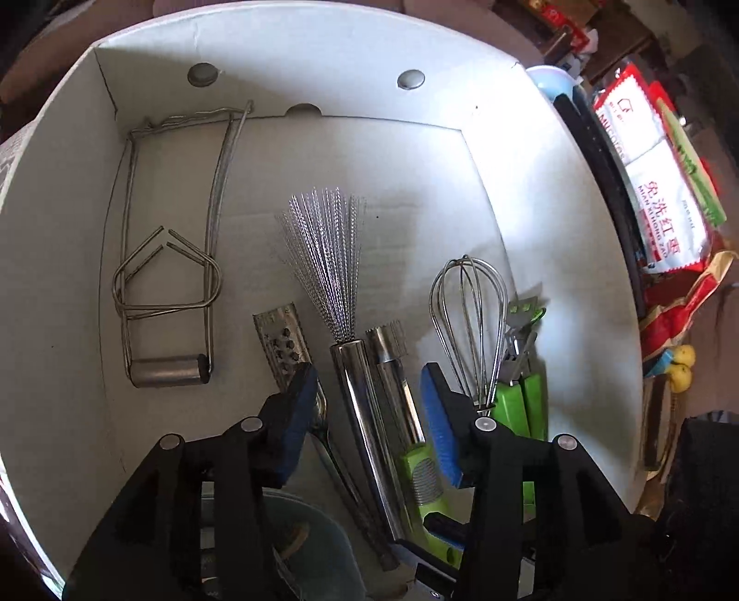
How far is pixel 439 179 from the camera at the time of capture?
0.209 metres

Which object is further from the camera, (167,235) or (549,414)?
(549,414)

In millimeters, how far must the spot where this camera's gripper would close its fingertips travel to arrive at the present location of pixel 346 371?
11

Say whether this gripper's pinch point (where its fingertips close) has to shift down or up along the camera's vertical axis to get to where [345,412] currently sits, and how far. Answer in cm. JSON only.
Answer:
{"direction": "down", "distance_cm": 2.8}

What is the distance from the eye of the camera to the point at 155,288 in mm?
127

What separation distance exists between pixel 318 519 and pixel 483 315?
167mm

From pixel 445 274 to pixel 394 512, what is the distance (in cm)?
15.4

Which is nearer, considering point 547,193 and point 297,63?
point 297,63

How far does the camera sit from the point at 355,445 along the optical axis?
0.145 meters

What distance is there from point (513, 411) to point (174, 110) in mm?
321

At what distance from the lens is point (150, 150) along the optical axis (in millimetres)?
137

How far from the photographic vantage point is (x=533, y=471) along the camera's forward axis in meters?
0.063

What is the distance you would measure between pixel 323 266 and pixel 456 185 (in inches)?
5.35

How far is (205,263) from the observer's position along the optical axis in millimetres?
140

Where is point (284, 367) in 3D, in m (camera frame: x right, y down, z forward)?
(-0.043, 0.036, 0.140)

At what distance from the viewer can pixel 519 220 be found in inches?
7.57

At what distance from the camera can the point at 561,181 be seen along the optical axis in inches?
5.81

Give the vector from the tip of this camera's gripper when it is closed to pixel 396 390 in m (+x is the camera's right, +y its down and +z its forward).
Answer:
(0.015, 0.013, 0.012)

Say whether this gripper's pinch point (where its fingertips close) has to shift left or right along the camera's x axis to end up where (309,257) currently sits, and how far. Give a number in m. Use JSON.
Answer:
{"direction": "left", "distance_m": 0.032}

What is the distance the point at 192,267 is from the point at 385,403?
13.0 centimetres

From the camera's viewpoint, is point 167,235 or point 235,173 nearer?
point 167,235

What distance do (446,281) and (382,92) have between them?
0.156 metres

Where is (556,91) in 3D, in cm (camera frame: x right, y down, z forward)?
(16.6, -18.2, 15.8)

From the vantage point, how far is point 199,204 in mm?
145

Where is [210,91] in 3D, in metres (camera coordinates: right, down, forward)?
(-0.112, -0.147, 0.140)
